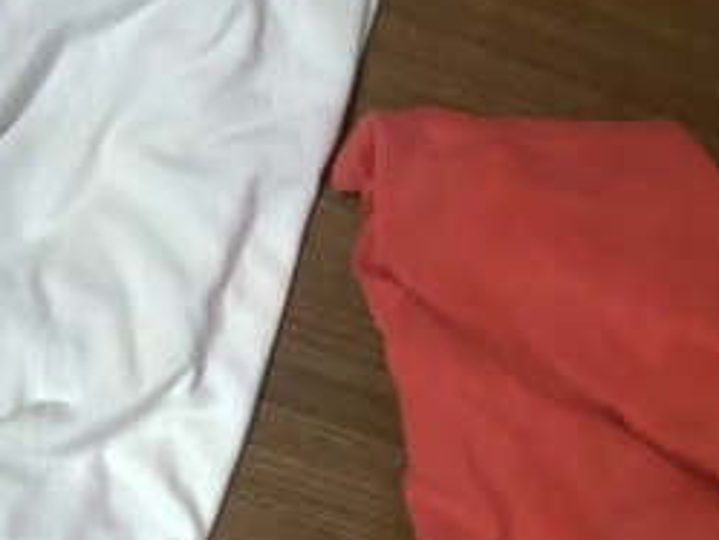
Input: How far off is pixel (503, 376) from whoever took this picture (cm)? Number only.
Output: 30.8
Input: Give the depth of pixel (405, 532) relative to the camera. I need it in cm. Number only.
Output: 29.7
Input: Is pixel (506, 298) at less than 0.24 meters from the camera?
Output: no
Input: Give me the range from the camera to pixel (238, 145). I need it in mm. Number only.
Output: 308
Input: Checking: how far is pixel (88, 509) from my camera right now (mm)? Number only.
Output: 286
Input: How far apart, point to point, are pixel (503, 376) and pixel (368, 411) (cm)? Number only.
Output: 4.6
